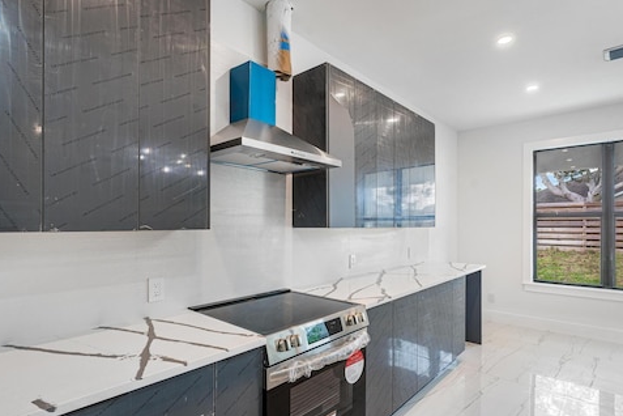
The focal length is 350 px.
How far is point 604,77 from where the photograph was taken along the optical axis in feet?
10.8

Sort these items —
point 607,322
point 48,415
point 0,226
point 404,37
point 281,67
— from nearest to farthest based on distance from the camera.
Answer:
point 48,415 → point 0,226 → point 281,67 → point 404,37 → point 607,322

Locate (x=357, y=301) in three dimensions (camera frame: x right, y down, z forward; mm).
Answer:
(270, 564, 2099)

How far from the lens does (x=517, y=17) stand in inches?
91.5

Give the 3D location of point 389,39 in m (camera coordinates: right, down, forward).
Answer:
(0.57, -1.23, 2.62)

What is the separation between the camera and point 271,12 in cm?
212

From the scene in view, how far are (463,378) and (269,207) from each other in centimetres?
233

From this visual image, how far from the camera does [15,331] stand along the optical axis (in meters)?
1.28

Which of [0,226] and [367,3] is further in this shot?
[367,3]

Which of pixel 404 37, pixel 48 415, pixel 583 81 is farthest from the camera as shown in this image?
pixel 583 81

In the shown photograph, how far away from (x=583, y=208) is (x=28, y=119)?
5.27m

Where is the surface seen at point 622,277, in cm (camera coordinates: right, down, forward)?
(352, 80, 409)

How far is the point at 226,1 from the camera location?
2077 mm

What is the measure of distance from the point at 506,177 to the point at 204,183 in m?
4.38

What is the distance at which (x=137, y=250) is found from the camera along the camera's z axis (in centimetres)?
165

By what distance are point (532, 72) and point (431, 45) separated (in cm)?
112

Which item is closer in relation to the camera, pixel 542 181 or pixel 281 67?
pixel 281 67

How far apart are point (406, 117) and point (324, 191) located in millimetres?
1403

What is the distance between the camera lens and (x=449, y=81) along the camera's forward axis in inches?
134

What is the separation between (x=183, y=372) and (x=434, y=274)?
2.65 meters

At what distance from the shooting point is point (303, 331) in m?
1.59

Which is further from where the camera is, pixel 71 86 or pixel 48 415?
pixel 71 86

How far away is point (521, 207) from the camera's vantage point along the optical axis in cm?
460
